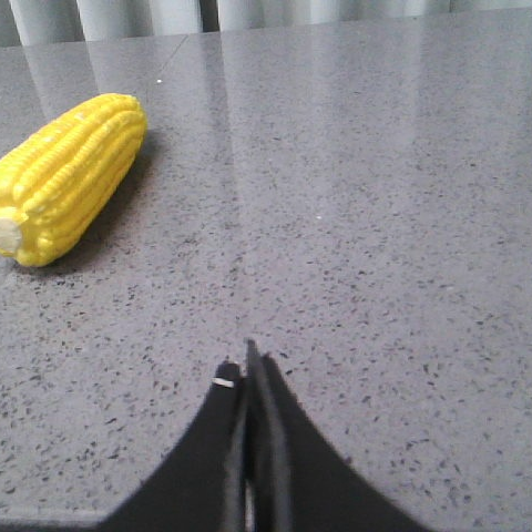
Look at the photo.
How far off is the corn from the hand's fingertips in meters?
approx. 0.160m
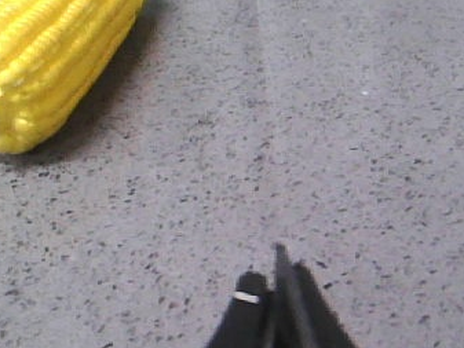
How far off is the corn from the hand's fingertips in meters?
approx. 0.159m
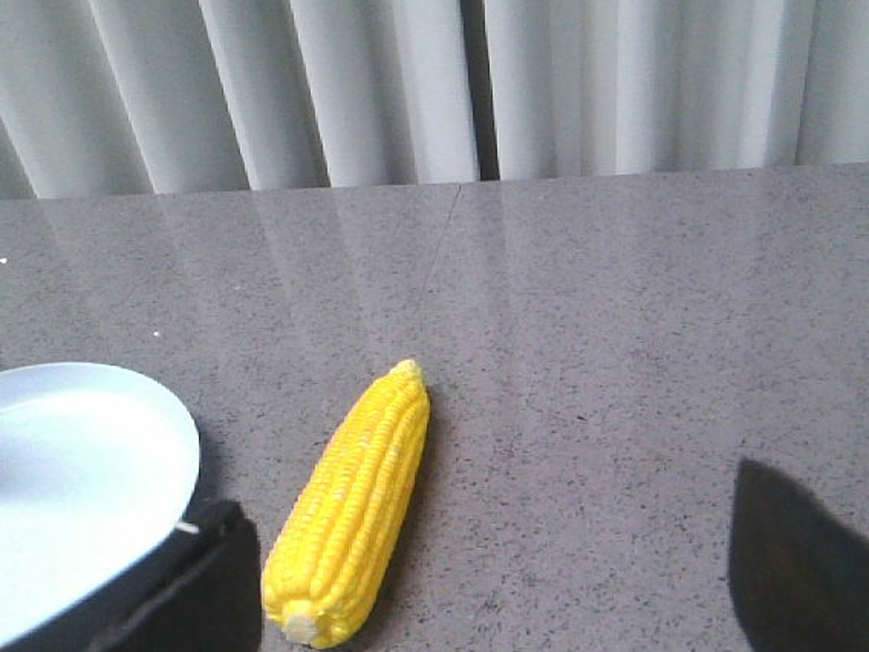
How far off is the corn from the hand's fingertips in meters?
approx. 0.215m
